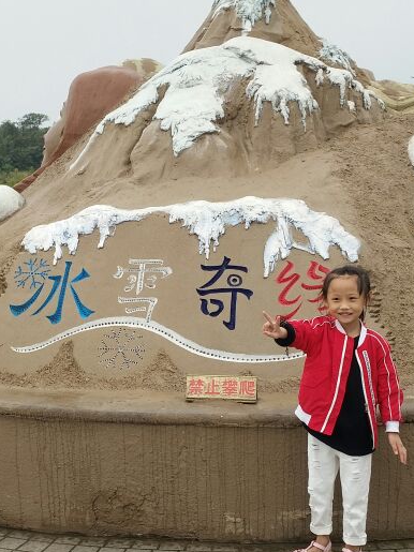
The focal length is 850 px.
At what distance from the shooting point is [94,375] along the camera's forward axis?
4.97 meters

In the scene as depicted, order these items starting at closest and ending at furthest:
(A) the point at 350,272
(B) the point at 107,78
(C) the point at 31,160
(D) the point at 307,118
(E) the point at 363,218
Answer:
(A) the point at 350,272, (E) the point at 363,218, (D) the point at 307,118, (B) the point at 107,78, (C) the point at 31,160

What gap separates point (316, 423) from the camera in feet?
13.1

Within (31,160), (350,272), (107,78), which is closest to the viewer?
(350,272)

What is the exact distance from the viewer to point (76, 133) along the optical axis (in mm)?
8626

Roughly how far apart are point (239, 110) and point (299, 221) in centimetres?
164

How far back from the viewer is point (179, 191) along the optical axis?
611 cm

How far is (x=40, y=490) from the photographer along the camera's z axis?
14.9 feet

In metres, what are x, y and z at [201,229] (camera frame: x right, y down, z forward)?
(-0.04, -0.29, 5.51)

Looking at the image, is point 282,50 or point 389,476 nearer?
point 389,476

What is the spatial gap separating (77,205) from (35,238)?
0.67m

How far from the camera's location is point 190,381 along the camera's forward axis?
459cm

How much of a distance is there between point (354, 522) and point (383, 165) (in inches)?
124

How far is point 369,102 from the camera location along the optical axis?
740 centimetres

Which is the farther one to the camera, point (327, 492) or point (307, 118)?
point (307, 118)

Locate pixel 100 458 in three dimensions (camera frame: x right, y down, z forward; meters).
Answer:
(-0.56, 0.96, 4.45)

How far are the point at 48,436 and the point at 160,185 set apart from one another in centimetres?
240

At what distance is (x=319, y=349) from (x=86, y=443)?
134 centimetres

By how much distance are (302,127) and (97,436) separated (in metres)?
3.40

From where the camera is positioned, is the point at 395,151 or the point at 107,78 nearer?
the point at 395,151

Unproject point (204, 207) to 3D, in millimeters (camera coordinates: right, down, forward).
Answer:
(-20, -445, 5634)

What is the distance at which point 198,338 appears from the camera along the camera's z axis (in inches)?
199

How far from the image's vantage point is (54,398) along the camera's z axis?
15.3 ft
